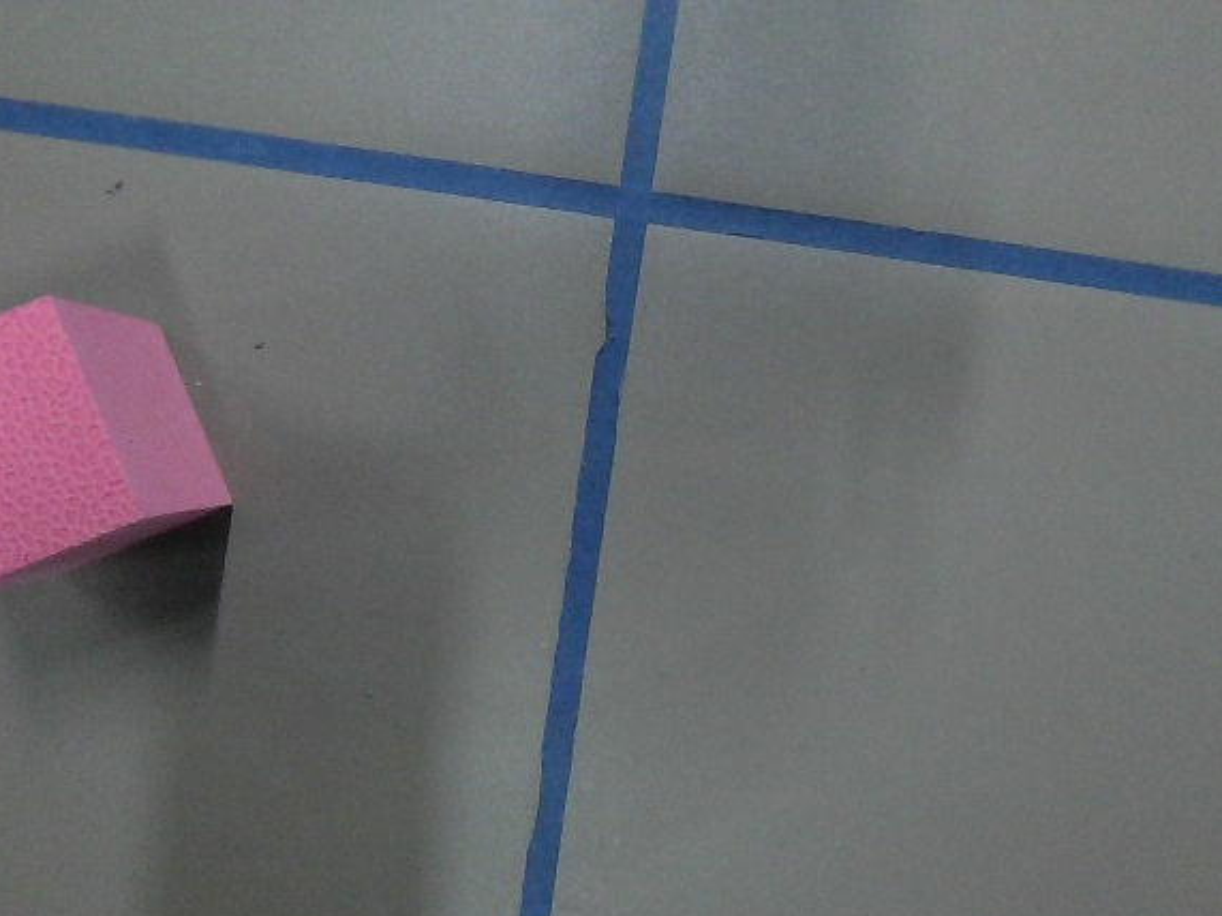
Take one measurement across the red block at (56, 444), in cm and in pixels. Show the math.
Physical span: about 6.3 cm
Edges: (14, 308), (89, 551)
Span in pixels = sqrt((89 - 14)^2 + (551 - 308)^2) = 254 px
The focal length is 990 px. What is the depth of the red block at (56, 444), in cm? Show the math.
Depth = focal length * physical span / span in pixels = 990 * 6.3 / 254 = 24.6 cm
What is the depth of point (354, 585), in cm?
31.2
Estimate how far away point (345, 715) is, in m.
0.314
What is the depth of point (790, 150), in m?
0.310
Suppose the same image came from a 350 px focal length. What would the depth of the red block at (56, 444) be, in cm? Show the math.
Depth = focal length * physical span / span in pixels = 350 * 6.3 / 254 = 8.7 cm
